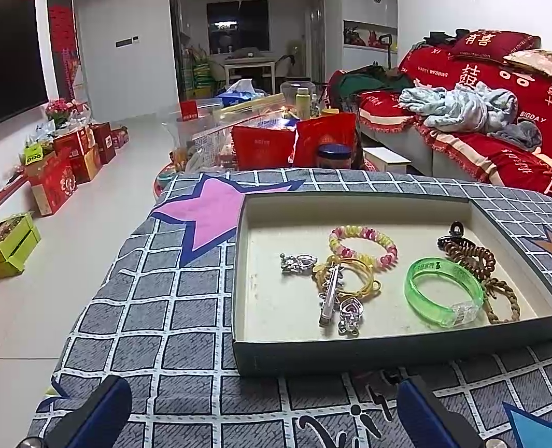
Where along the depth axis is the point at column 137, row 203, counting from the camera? 180.4 centimetres
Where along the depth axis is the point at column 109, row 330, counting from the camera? 23.2 centimetres
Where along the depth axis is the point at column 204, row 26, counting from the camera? 475.1 centimetres
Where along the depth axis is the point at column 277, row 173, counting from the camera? 50.6 centimetres
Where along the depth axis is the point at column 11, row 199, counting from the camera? 151.4 centimetres
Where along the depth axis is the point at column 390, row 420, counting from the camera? 16.1 centimetres
